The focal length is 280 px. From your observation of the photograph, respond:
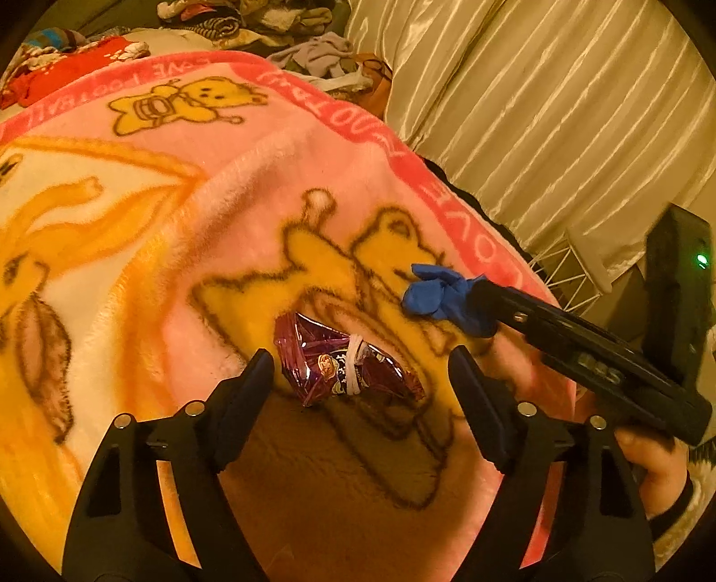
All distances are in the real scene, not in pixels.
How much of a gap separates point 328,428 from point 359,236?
13.8 cm

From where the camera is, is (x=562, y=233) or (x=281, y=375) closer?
(x=281, y=375)

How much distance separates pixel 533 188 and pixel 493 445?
1.365 metres

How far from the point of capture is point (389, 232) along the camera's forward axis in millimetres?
224

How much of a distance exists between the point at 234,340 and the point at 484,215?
56.89 inches

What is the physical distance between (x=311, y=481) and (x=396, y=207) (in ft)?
0.696

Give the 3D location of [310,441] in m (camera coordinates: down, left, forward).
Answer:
(0.068, 0.021, 0.105)

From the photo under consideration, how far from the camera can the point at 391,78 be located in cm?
102.3

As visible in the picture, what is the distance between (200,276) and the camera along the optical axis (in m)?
0.122

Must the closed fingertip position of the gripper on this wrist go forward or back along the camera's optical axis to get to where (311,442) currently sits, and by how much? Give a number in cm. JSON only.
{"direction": "back", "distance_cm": 2.5}

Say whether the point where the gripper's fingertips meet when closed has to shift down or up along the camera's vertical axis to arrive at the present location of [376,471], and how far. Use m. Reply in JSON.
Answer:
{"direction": "down", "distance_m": 0.055}

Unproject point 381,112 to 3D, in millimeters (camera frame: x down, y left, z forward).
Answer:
(-821, -108, 1125)

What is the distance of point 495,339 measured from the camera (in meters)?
0.205

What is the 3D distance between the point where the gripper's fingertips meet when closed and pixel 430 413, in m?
0.062

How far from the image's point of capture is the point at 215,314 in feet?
0.379

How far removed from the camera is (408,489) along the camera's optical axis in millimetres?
112

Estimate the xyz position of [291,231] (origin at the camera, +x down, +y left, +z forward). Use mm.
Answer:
(-36, 45, 177)

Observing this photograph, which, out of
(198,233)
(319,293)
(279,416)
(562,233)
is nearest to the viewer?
(279,416)

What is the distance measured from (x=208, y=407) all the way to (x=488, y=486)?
17.0 cm

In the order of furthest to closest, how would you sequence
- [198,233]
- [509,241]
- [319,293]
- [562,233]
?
[509,241] > [562,233] > [319,293] > [198,233]

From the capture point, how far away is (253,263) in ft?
0.493

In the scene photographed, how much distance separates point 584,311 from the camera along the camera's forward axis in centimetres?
90.9

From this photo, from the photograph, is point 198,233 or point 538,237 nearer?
point 198,233

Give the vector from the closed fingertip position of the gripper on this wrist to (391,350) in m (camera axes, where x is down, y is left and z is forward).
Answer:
(0.003, -0.020, 0.027)

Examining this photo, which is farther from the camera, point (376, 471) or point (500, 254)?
point (500, 254)

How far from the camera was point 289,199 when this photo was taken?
19.0cm

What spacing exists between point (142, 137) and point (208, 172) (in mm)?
104
